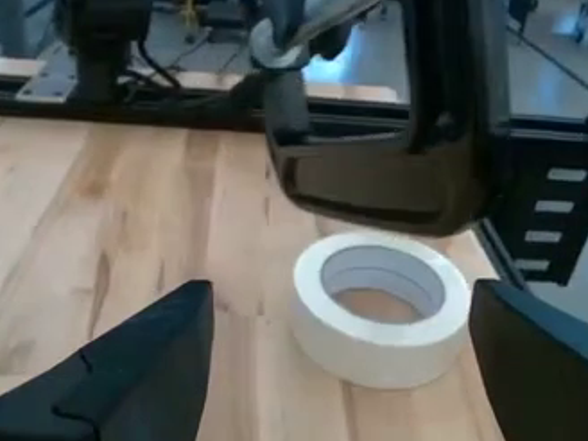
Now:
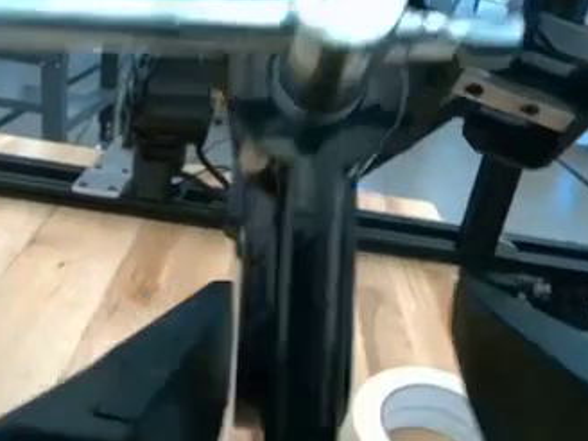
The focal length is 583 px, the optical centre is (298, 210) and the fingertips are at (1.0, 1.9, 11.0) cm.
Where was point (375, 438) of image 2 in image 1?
[319, 299]
